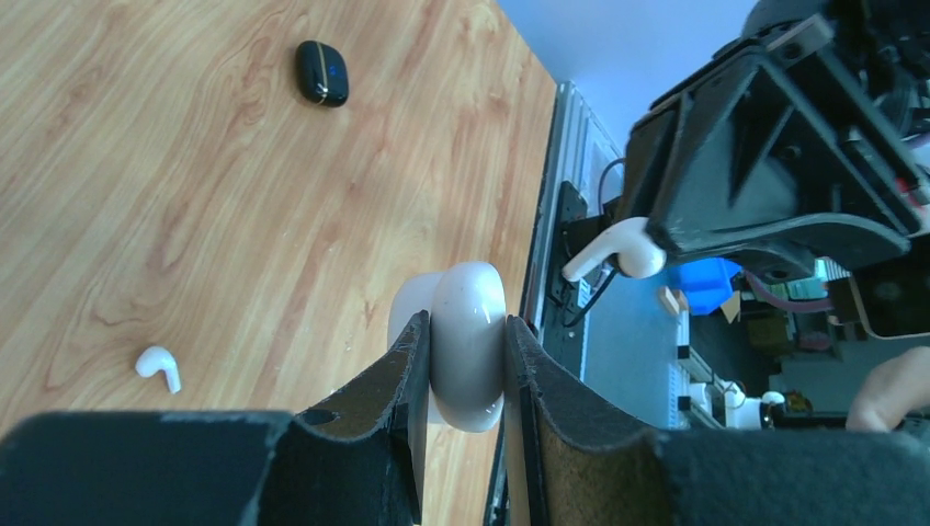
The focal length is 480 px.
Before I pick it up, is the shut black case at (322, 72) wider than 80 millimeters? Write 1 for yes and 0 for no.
0
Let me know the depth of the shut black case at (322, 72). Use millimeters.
388 millimeters.
